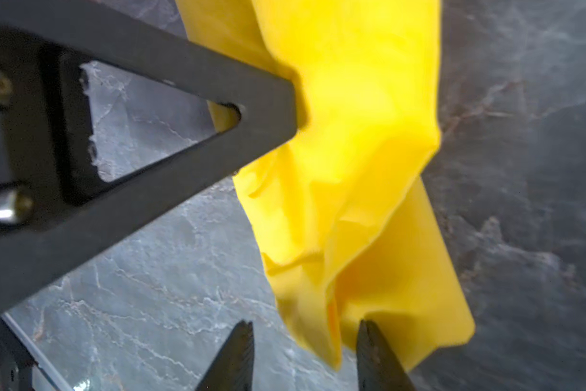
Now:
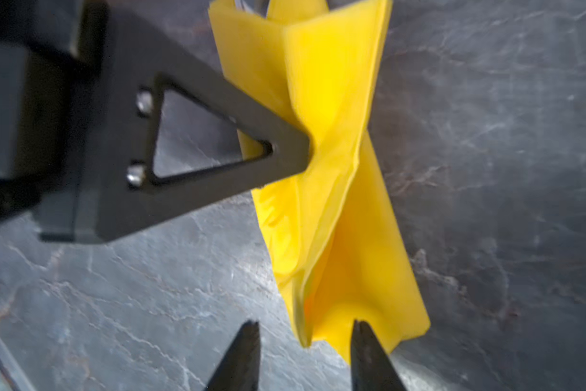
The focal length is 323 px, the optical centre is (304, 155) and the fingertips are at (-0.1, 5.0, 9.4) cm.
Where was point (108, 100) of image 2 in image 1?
out of view
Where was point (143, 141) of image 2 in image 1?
[1, 151]
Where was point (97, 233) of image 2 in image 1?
out of view
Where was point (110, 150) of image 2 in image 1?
out of view
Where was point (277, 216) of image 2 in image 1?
[269, 201]
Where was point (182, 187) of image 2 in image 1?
[99, 205]
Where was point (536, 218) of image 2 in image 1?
out of view
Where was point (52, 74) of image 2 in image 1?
out of view
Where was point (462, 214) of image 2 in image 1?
[554, 153]
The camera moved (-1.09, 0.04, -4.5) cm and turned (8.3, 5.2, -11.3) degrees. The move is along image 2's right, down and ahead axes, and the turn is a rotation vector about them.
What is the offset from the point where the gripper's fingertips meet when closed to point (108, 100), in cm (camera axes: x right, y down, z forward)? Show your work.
In image 1: out of view, so can't triangulate
Depth ≈ 9.2 cm
Right of the camera ≈ -5.6 cm
Down from the camera ≈ -1.4 cm
Offset = (right, down, depth) − fingertips = (-5.6, -1.4, 9.2) − (-0.1, 5.0, 9.4) = (-5.5, -6.4, -0.2) cm
Would closing now pinch that exact spot? no
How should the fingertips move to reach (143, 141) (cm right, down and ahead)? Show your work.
In image 1: (1, 151)
Lens distortion: small
With the camera's turn undone = (1, 151) rotated by (-8.3, -5.2, 11.3) degrees = (-55, 131)
Parallax in x = -55 − 143 = -198 px
Pixels from centre = -55 − 304 = -359 px
Depth = (focal length × move right − pixels from centre × move ahead) / parallax = (323 × (-1.09) − (-359) × (-4.5)) / (-198) = (-352.07 − 1615.5) / (-198) = -1967.57 / (-198) = 9.9 cm
Right of the camera = (x − centre x) × depth / focal length = (143 − 304) × 9.9 / 323 = -4.9 cm
Down from the camera = (y − centre y) × depth / focal length = (141 − 155) × 9.9 / 323 = -0.4 cm
Offset = (right, down, depth) − fingertips = (-4.9, -0.4, 9.9) − (-0.1, 5.0, 9.4) = (-4.8, -5.4, 0.5) cm
Would closing now pinch that exact spot? no
